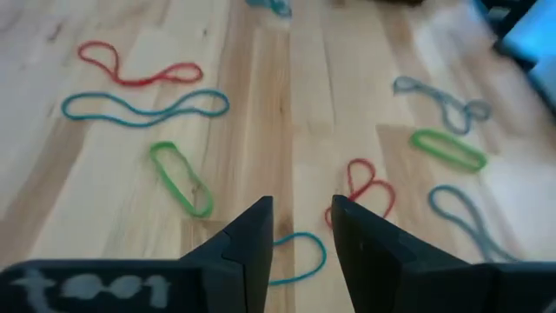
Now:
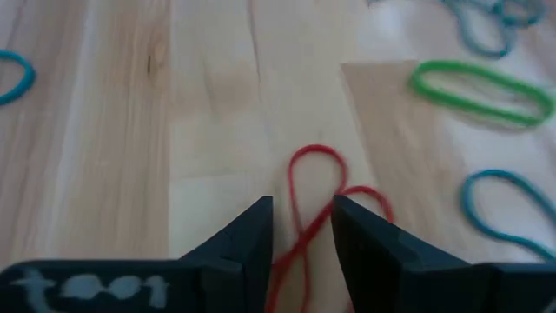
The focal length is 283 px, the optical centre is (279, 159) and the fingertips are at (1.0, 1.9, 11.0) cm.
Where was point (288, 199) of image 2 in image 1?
[347, 182]
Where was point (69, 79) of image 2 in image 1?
[244, 110]
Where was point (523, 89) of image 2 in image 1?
[471, 151]
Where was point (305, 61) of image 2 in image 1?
[358, 119]
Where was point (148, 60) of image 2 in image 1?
[280, 108]
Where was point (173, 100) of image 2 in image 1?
[292, 129]
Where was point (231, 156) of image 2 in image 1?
[321, 158]
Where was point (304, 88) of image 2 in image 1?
[356, 132]
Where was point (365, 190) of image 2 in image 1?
[381, 182]
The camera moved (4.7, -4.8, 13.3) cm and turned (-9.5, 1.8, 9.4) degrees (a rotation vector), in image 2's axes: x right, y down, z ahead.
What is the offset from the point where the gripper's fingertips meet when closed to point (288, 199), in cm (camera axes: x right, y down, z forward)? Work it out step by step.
Same point in image 1: (347, 182)
Lens distortion: small
Without the rotation = (347, 182) rotated by (9.5, -1.8, -9.4) degrees = (337, 125)
Shift in y = 125 − 199 = -74 px
Pixels from centre = 125 − 159 = -34 px
Depth = (focal length × move down − pixels from centre × move ahead) ÷ shift = (283 × (-4.8) − (-34) × 13.3) ÷ (-74) = (-1358.4 − (-452.2)) ÷ (-74) = -906.2 ÷ (-74) = 12.2 cm
Right of the camera = (x − centre x) × depth ÷ focal length = (288 − 279) × 12.2 ÷ 283 = 0.4 cm
Down from the camera = (y − centre y) × depth ÷ focal length = (199 − 159) × 12.2 ÷ 283 = 1.7 cm
Offset = (right, down, depth) − fingertips = (0.4, 1.7, 12.2) − (1.0, 1.9, 11.0) = (-0.6, -0.2, 1.2) cm
Is that point where the fingertips would close? maybe
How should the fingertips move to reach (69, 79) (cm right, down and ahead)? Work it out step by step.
Same point in image 1: (244, 110)
Lens distortion: small
Without the rotation = (244, 110) rotated by (9.5, -1.8, -9.4) degrees = (221, 67)
Shift in x = 221 − 69 = 152 px
Pixels from centre = 221 − 279 = -58 px
Depth = (focal length × move right − pixels from centre × move ahead) ÷ shift = (283 × 4.7 − (-58) × 13.3) ÷ 152 = (1330.1 − (-771.4)) ÷ 152 = 2101.5 ÷ 152 = 13.8 cm
Right of the camera ≈ -10.4 cm
Down from the camera ≈ -4.0 cm
Offset = (right, down, depth) − fingertips = (-10.4, -4.0, 13.8) − (1.0, 1.9, 11.0) = (-11.4, -5.9, 2.8) cm
Is that point where the fingertips would close? no
